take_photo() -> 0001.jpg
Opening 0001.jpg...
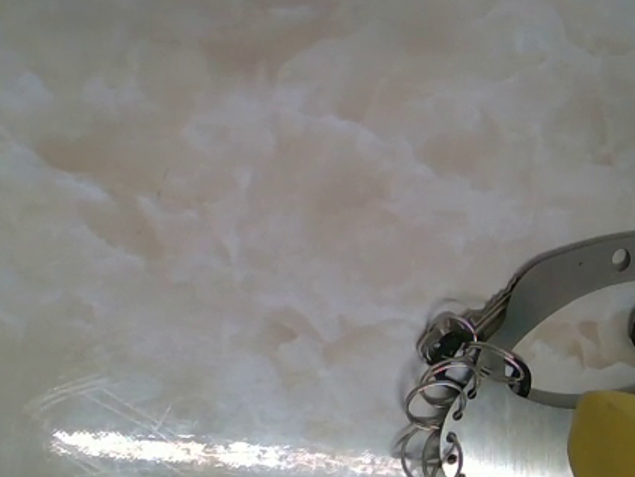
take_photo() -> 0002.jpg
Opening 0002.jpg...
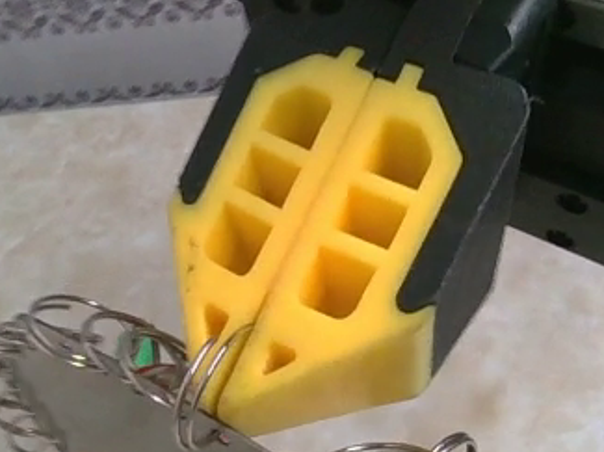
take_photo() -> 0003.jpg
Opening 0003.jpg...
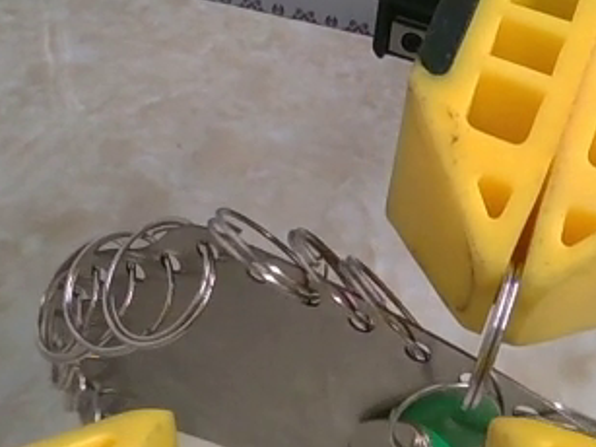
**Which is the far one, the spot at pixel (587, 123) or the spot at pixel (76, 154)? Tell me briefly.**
the spot at pixel (76, 154)

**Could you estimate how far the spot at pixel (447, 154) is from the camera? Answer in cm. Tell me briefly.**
Looks like 11.2 centimeters.

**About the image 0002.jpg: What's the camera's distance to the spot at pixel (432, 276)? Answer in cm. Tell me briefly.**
Maybe 11.2 centimeters.

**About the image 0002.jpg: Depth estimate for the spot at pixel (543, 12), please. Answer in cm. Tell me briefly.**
Close to 12.2 centimeters.

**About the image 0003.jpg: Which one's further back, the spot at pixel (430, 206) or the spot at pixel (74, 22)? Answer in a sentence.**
The spot at pixel (74, 22) is further.

